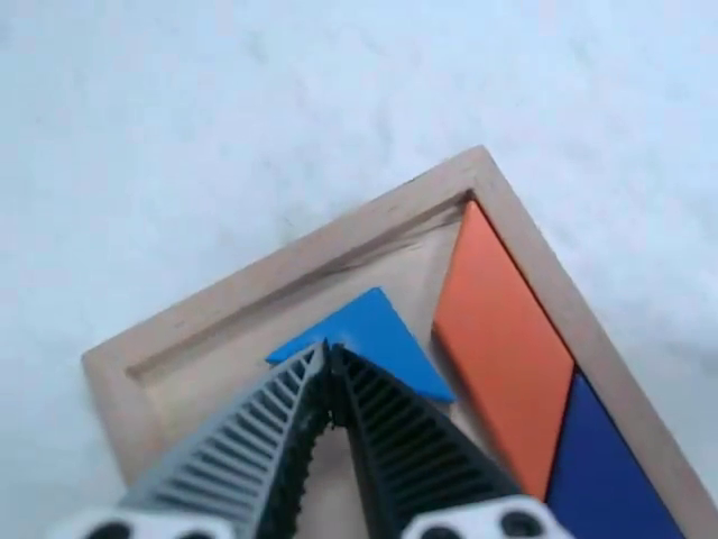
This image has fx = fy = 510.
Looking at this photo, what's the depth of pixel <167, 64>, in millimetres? 164 millimetres
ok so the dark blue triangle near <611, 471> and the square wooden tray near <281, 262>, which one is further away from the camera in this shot the square wooden tray
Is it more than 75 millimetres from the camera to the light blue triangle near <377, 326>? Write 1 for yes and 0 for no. 1
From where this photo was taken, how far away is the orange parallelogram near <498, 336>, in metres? 0.13 metres
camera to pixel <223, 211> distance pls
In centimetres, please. 15 centimetres
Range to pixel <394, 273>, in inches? 6 inches
